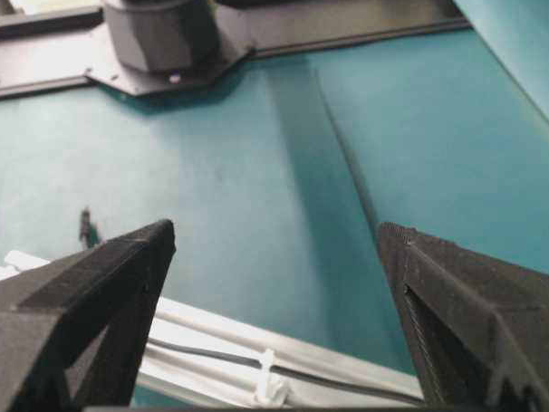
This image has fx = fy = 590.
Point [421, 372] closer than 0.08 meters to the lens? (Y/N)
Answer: N
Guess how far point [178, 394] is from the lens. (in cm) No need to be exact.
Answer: Somewhere near 42 centimeters.
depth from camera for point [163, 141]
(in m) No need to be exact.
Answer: Point [163, 141] sits about 0.62 meters away.
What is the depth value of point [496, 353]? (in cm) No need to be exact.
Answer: Around 9 centimeters.
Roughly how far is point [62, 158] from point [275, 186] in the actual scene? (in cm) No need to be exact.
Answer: Roughly 23 centimeters in a straight line.
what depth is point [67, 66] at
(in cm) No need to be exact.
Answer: That's 72 centimeters.
